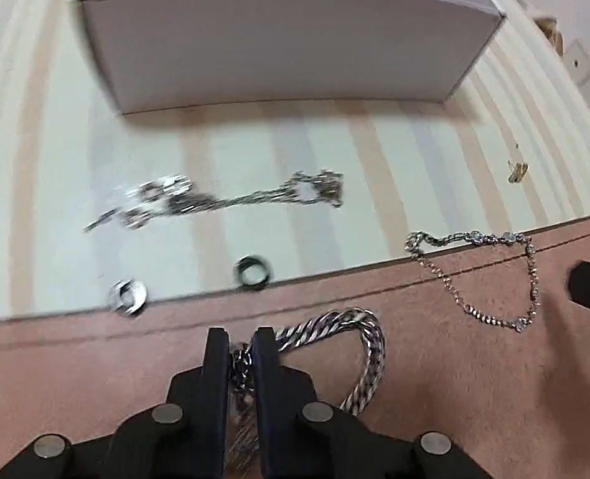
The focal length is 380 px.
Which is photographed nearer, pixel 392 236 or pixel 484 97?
pixel 392 236

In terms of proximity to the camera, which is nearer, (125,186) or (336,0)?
(336,0)

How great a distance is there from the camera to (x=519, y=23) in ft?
0.875

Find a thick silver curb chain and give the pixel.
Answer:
(374, 351)

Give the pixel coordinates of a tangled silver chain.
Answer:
(211, 202)

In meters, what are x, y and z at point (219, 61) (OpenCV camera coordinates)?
(-0.029, -0.074, 0.144)

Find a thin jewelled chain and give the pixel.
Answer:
(484, 277)

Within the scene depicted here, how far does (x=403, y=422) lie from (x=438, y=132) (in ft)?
0.472

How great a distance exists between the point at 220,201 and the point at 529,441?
0.191 meters

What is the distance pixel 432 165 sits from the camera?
183 mm

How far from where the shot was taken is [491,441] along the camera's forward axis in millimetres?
143

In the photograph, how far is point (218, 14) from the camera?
120mm

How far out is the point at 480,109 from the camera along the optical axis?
0.207 metres

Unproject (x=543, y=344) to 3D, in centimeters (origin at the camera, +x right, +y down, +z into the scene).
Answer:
(13.2, 5.3, 16.3)

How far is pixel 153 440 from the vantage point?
0.203 ft

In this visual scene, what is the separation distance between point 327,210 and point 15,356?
0.476 feet

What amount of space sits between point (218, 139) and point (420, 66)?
105mm

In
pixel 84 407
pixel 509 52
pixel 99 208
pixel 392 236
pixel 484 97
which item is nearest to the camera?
pixel 84 407

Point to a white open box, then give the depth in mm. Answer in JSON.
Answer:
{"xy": [285, 46], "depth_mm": 143}

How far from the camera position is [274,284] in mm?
148

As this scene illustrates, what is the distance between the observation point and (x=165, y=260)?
0.470 feet
